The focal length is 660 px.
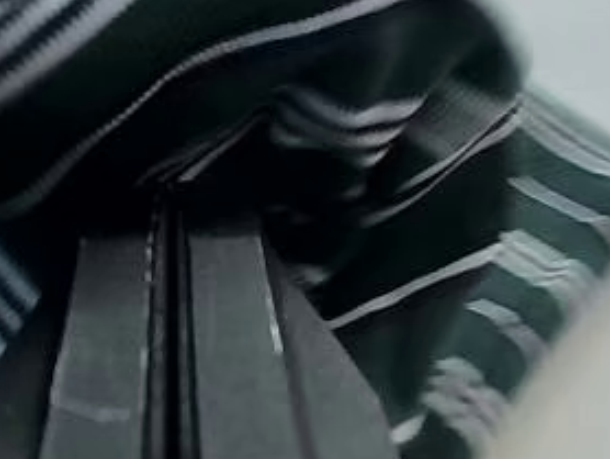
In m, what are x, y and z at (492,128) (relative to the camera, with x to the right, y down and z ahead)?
(0.026, -0.015, 0.103)

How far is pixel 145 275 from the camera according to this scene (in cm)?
6.9

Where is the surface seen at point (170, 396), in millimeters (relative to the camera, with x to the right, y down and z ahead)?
(-12, 16, 62)

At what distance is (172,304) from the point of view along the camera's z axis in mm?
69

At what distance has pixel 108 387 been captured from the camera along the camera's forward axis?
0.191ft

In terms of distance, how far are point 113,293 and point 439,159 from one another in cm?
5.3

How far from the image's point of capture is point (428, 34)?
8.8 cm

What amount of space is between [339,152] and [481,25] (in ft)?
0.088

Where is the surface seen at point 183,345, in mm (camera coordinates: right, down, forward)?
(-12, 11, 64)

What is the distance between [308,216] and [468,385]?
54 millimetres

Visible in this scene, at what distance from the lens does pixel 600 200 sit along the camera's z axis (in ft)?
0.586

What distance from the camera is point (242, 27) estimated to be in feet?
0.238

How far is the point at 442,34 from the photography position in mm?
90

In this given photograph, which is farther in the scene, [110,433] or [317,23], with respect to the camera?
[317,23]

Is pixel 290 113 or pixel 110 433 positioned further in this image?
pixel 290 113

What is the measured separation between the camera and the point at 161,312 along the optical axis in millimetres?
67

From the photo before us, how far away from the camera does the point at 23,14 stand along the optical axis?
0.206 feet

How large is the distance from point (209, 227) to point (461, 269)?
46mm

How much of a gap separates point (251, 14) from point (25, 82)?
0.084 ft
